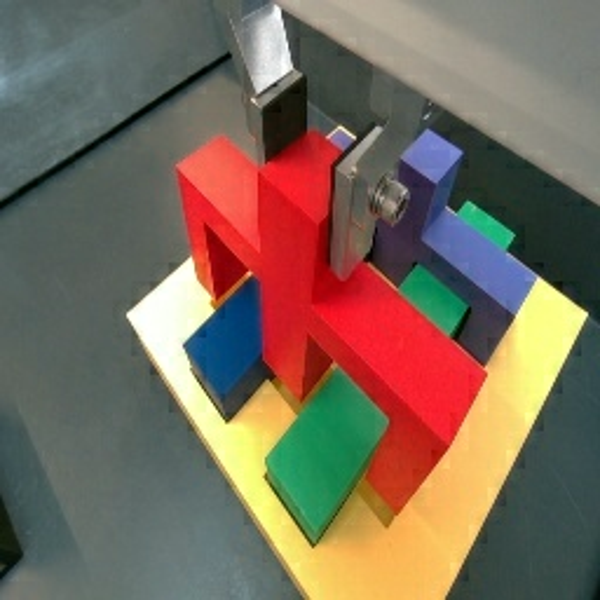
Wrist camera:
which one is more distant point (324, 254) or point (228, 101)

Point (228, 101).

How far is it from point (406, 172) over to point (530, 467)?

~18.7 centimetres.

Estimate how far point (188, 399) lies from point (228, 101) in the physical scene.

~32.4 centimetres.

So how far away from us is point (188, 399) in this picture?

~22.9 centimetres.

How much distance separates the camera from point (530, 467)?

~26.1 centimetres.

